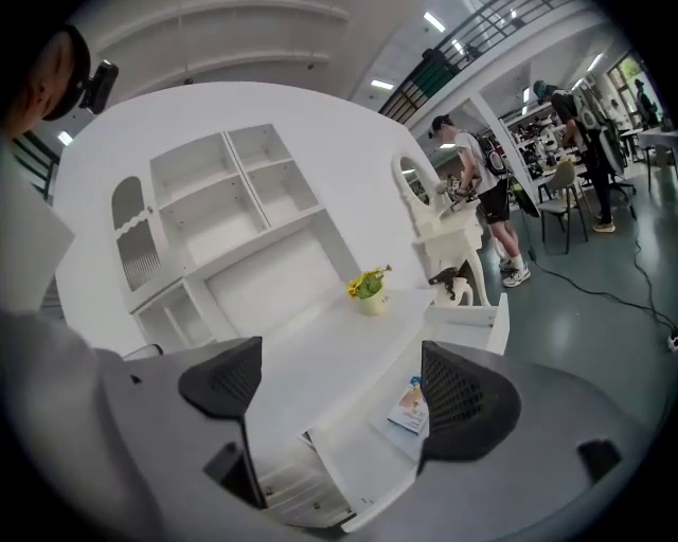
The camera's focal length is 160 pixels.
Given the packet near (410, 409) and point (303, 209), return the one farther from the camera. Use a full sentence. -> Between point (303, 209) and the packet near (410, 409), the one that lies farther from the camera is point (303, 209).
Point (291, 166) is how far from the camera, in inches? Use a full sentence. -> Seen from the camera, point (291, 166) lies at a depth of 30.7 in.
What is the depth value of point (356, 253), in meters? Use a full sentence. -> Point (356, 253) sits 1.083 m from the camera.
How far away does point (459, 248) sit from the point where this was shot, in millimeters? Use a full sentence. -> Seen from the camera, point (459, 248) lies at a depth of 1041 mm.
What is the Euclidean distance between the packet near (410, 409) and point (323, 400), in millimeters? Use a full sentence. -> Measured in 3D, the distance from the packet near (410, 409) to point (323, 400) is 225 mm.
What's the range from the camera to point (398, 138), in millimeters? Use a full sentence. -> Point (398, 138) appears at a camera distance of 1568 mm.
